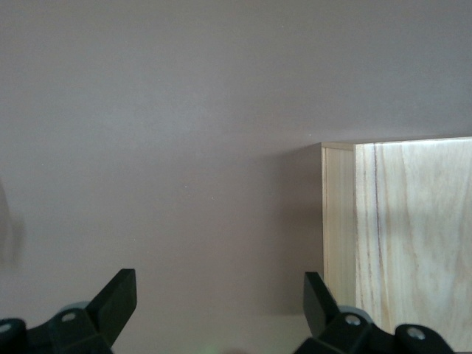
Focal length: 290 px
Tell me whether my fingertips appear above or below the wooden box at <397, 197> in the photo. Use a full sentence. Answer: In the photo, the fingertips are below the wooden box at <397, 197>.
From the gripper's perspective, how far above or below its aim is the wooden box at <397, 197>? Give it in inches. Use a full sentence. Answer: The TCP, moving up or down in the tool frame to center on the wooden box at <397, 197>, needs to go 0.5 inches up.
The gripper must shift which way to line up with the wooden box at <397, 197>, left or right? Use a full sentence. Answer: The side of the gripper that the wooden box at <397, 197> is on is the right.
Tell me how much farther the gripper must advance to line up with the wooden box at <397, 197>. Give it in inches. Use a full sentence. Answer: Depth-wise, along the approach, the wooden box at <397, 197> lies in front of the fingers by 10.4 inches.
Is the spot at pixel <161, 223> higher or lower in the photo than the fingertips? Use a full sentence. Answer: The spot at pixel <161, 223> is higher in the photo.
